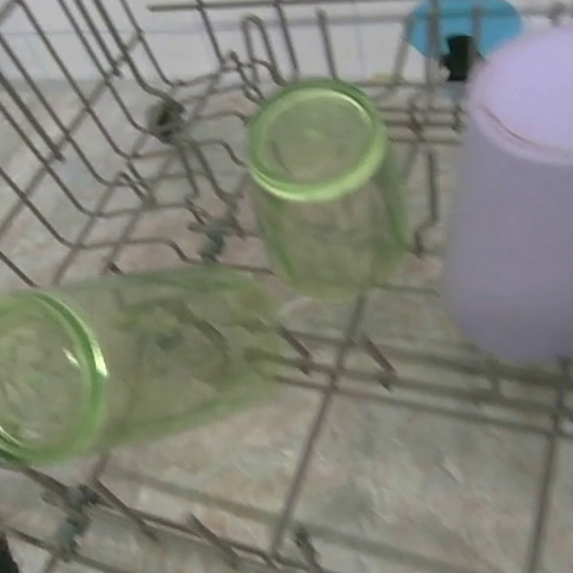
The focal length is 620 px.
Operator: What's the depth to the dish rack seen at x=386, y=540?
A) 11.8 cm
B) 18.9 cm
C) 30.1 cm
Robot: C)
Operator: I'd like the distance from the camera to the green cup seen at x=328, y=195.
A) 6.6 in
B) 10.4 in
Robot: B)
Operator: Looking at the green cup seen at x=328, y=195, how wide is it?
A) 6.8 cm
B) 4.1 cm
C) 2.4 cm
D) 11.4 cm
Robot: A)
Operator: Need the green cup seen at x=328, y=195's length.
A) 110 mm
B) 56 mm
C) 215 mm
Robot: A)
